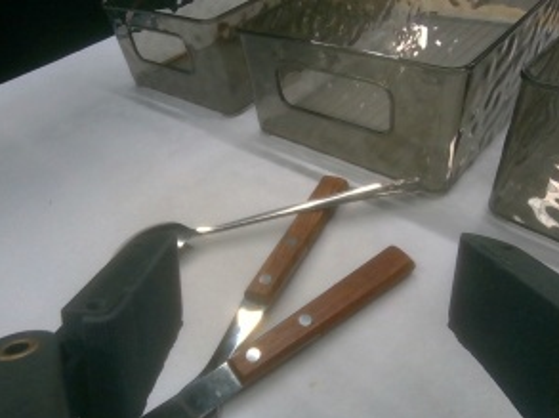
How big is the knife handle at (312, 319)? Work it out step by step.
Real size ~ 9.6 cm
Edge pixels: (235, 373), (406, 256)
Size in pixels = sqrt((406 - 235)**2 + (373 - 256)**2) = 207 px
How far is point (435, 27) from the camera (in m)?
0.41
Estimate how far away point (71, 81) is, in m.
0.45
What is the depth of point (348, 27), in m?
0.36
